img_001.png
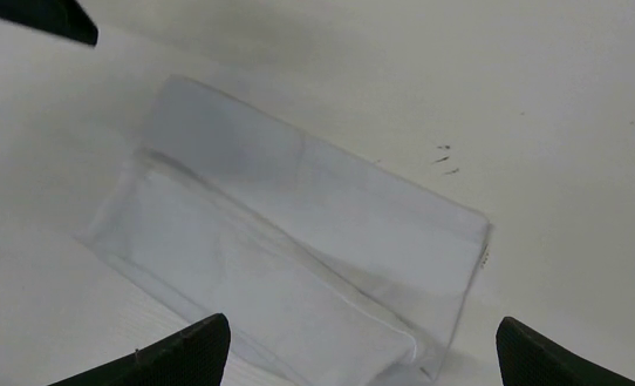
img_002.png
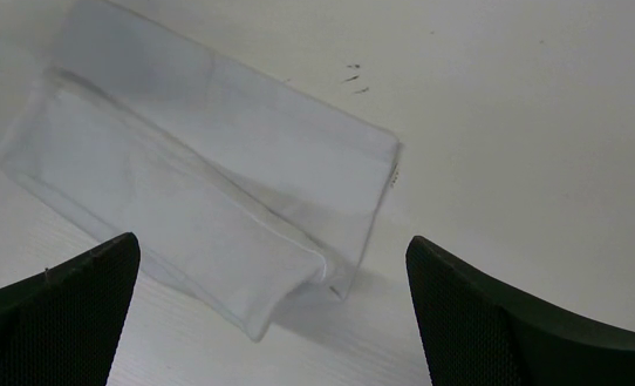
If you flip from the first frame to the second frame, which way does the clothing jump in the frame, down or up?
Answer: up
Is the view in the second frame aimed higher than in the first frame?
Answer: no
